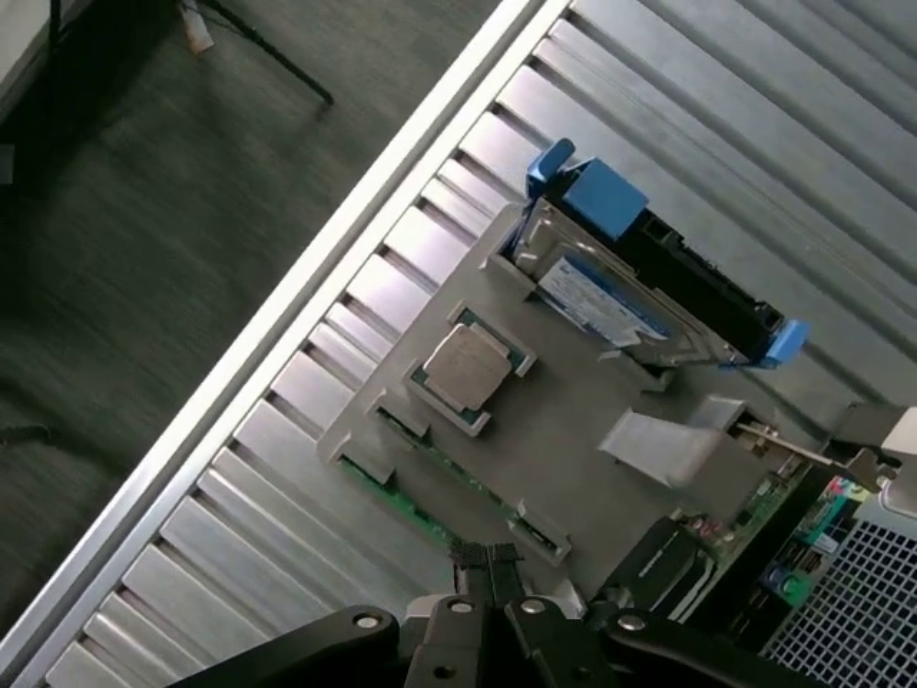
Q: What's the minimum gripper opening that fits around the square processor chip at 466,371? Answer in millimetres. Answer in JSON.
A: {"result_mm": 44}
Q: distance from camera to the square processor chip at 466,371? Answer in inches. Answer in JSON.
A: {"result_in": 14}
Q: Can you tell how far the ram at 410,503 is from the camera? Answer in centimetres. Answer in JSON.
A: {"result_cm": 35}
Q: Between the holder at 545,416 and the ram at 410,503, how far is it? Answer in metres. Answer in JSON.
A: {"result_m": 0.10}
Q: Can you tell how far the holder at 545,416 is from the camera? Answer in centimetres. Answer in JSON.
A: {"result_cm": 36}
